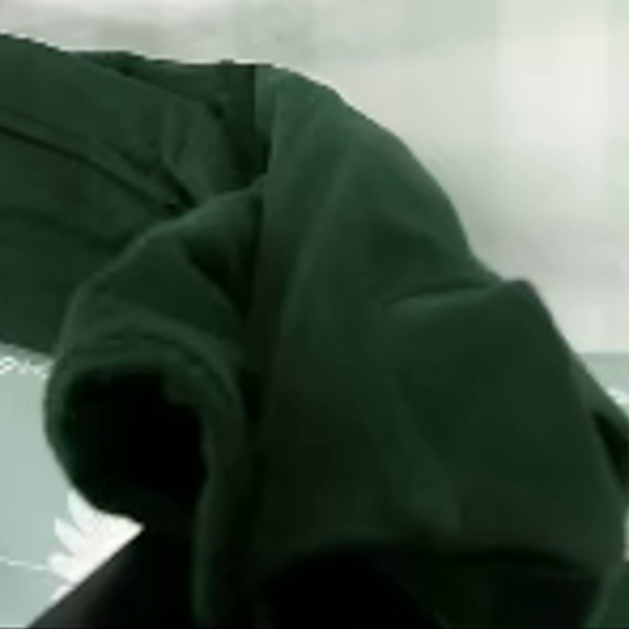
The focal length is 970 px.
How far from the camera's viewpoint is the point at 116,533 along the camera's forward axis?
511 mm

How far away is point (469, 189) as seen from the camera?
15.74 inches

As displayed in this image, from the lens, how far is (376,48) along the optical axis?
0.41 meters

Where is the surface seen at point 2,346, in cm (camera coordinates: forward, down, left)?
(52.8, 1.8, 17.3)

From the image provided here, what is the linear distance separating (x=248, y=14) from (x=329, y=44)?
0.04 meters

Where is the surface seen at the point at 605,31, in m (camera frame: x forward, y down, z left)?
(0.368, -0.103, -0.105)

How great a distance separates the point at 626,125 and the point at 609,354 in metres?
0.09

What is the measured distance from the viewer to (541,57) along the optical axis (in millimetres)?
379

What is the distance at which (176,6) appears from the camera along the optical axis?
0.44m

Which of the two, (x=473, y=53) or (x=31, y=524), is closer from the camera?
(x=473, y=53)

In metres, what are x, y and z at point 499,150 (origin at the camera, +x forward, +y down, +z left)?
(0.392, -0.064, -0.072)

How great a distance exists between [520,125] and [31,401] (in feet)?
0.98

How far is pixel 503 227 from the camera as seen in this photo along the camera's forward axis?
1.301 ft

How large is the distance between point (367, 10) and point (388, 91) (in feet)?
0.11

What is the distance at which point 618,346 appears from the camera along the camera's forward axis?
385 mm

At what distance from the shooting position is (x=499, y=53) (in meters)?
0.39

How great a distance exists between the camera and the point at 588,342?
389 mm

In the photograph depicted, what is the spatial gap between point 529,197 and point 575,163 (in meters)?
0.02

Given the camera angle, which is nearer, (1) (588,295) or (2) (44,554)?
(1) (588,295)

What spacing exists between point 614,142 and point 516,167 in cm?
3.6
